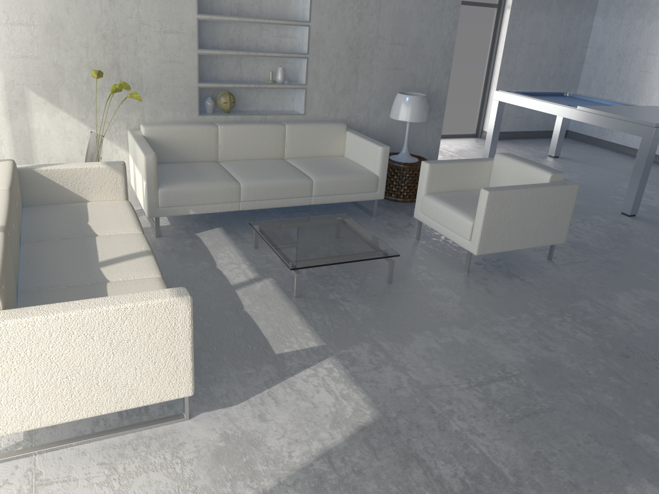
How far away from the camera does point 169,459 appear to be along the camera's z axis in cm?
210

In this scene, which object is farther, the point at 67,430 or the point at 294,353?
the point at 294,353

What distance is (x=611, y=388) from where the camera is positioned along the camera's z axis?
2718mm

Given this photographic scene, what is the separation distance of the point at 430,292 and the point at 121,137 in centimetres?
265

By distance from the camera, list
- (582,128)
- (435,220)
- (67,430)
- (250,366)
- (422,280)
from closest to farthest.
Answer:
(67,430) < (250,366) < (422,280) < (435,220) < (582,128)

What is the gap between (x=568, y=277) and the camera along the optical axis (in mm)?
3883

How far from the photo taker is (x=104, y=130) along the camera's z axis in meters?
4.34

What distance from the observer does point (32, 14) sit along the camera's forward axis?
387cm

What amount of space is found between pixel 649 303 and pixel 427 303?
146 cm

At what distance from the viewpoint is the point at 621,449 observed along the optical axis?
7.65 feet

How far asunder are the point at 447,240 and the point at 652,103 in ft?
16.0

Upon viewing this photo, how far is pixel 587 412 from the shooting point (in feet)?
8.32

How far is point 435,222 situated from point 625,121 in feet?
7.94

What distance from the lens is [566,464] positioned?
7.31ft

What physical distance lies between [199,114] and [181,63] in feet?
1.36

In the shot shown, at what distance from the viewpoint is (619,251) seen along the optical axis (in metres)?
4.40

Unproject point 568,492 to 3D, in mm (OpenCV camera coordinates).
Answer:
(877, 901, 2094)

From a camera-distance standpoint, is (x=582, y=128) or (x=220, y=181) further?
(x=582, y=128)

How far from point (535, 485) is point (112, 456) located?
5.13 ft

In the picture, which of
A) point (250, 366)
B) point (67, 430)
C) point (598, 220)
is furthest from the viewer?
point (598, 220)

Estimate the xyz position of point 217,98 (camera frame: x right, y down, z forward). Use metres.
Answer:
(-0.93, -1.23, 4.73)

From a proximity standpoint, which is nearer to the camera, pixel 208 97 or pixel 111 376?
pixel 111 376

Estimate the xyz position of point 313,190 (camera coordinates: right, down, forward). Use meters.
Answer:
(-0.12, -0.43, 4.36)
